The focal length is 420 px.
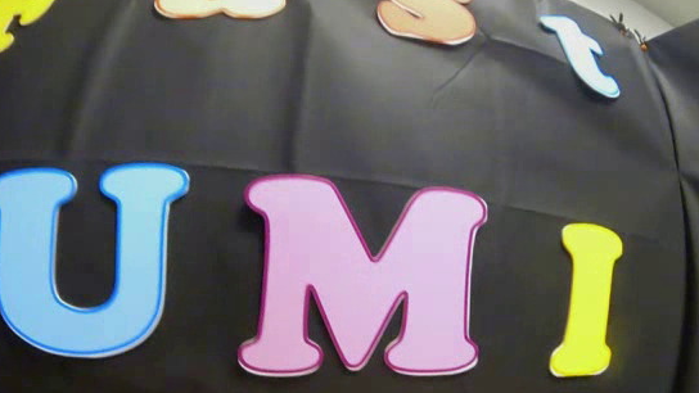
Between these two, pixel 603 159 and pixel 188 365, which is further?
pixel 603 159

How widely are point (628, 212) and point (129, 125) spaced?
955 millimetres

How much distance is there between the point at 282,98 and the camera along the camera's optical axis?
0.652 metres

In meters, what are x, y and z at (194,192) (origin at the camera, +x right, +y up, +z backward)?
(-0.226, 0.015, -0.589)

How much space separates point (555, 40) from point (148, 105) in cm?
86.0

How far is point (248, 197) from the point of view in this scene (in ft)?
1.964

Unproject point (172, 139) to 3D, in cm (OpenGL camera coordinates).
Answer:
(-26.7, 11.3, -60.4)

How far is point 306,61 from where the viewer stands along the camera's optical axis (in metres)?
0.678

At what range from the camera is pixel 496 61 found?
0.756m

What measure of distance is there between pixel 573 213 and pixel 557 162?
11.3 cm

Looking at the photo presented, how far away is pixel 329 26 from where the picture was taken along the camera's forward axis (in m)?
0.704

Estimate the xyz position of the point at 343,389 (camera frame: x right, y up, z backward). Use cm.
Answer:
(-0.6, -33.0, -56.8)

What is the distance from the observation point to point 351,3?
0.727 m

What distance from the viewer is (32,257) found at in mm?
508

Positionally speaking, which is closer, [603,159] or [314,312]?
[314,312]

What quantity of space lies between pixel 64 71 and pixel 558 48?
1.001 meters

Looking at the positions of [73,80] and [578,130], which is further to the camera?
[578,130]

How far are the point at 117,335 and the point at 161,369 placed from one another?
0.292 ft

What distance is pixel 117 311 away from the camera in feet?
1.704

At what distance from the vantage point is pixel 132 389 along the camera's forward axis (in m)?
0.514

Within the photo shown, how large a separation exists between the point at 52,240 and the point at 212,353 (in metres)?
0.327
